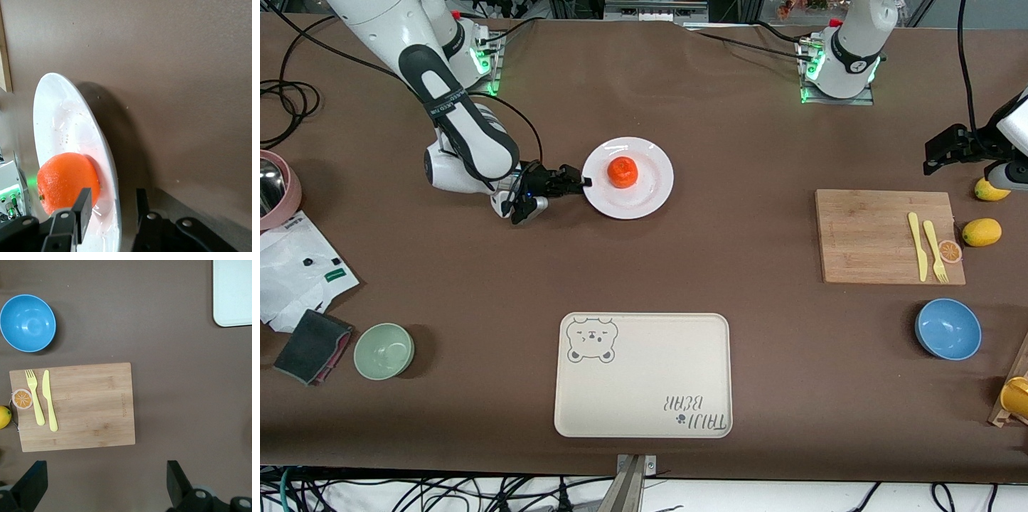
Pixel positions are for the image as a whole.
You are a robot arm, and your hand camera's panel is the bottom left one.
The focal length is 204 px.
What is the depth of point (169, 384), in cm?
57.7
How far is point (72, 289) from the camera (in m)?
0.528
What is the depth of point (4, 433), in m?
0.589
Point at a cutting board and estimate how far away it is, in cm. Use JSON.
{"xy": [77, 407], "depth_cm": 56.7}
